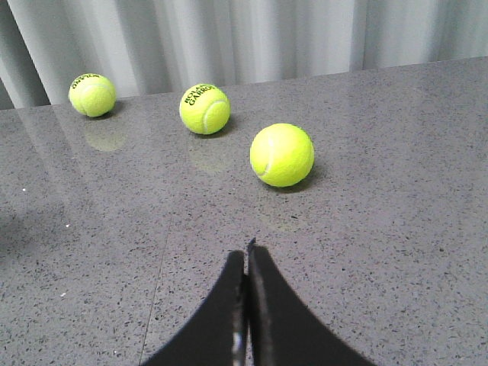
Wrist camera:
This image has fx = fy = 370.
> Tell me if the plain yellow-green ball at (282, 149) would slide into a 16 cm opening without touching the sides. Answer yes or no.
Yes.
